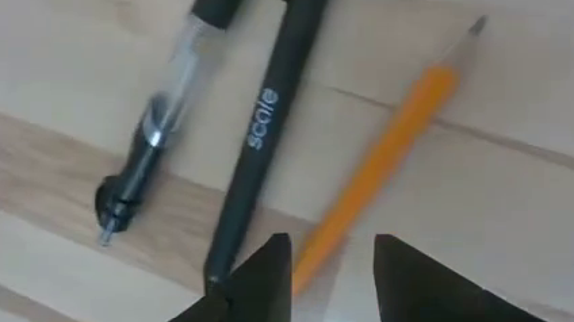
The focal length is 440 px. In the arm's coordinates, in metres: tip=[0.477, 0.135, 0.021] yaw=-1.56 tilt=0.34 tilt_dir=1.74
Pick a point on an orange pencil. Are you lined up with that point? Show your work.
Orange pencil: at (432, 89)
Going straight down, the gripper lands at: (353, 205)
Offset right in the picture ≈ 0.018 m
Offset up in the picture ≈ 0.035 m
Picture right, in the arm's axes = (cos(yaw), sin(yaw)) = (cos(-1.56), sin(-1.56)) = (0.011, -1.000)
Picture up, in the arm's axes = (-sin(yaw), cos(yaw)) = (1.000, 0.011)
Move = offset right · picture right + offset up · picture up = 0.018 · (0.011, -1.000) + 0.035 · (1.000, 0.011) = (0.035, -0.018) m
Target = tip + move = (0.477, 0.135) + (0.035, -0.018) = (0.512, 0.117) m
Length of the move = √(0.035² + (-0.018)²) = 0.039 m
Lined up (within 0.02 m)? 0.039 ≥ 0.02, so no
